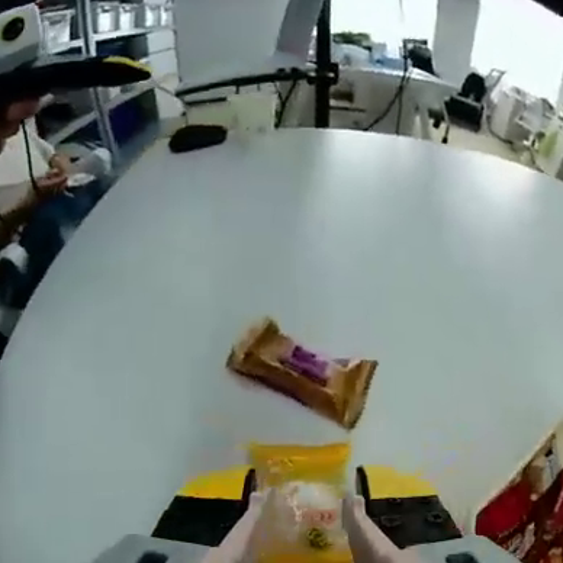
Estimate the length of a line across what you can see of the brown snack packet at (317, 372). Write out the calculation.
Real span: about 8.1 cm
Edge pixels: (244, 336), (366, 397)
Span in pixels = sqrt((366 - 244)^2 + (397 - 336)^2) = 136 px
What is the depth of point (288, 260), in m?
0.25
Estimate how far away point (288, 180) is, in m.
0.33
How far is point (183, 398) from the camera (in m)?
0.18
